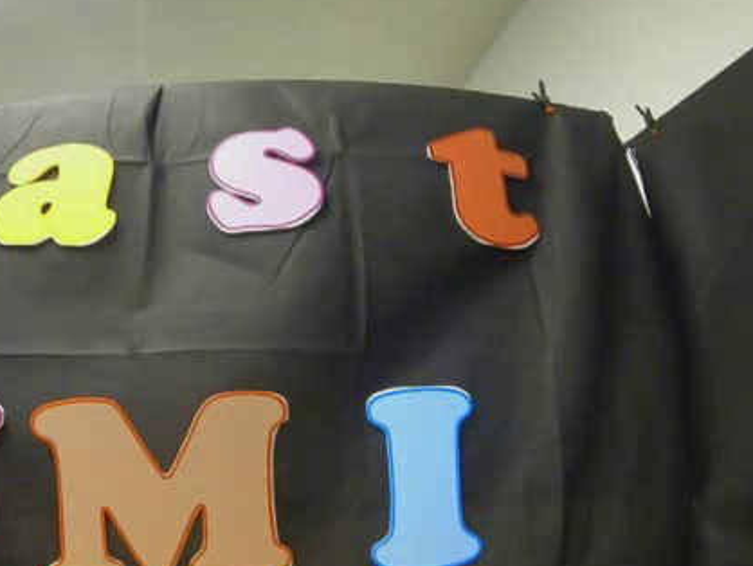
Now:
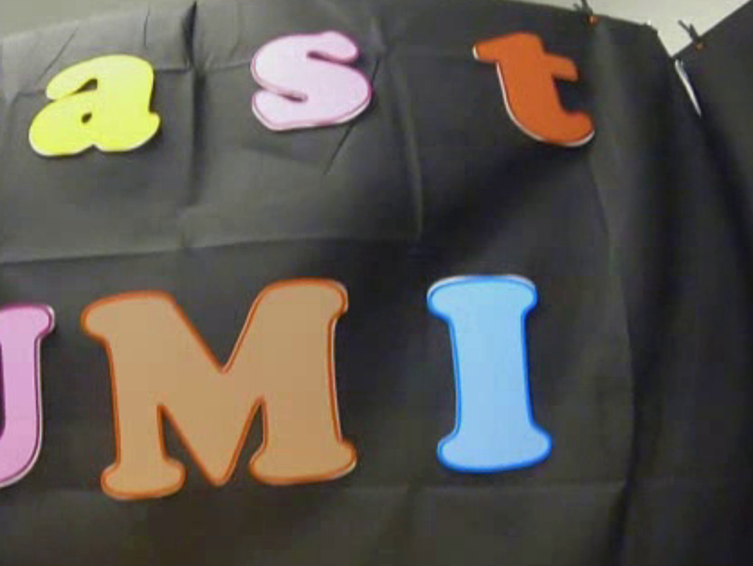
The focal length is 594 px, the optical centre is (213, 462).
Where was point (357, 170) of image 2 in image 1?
[304, 277]
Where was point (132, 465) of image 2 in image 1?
[75, 563]
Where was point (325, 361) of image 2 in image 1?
[265, 470]
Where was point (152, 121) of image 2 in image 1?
[108, 217]
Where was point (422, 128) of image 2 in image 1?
[370, 234]
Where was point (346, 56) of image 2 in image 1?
[302, 156]
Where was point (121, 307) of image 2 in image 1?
[69, 411]
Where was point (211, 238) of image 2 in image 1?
[159, 344]
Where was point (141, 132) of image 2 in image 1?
[97, 228]
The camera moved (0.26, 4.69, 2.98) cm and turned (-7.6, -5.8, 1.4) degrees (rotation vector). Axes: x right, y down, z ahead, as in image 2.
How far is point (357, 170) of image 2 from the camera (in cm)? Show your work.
Same point in image 1: (304, 277)
Lens distortion: too large to triangulate
Depth ≈ 71.0 cm
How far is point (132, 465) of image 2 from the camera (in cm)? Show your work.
Same point in image 1: (75, 563)
Lens distortion: too large to triangulate
Depth ≈ 79.4 cm
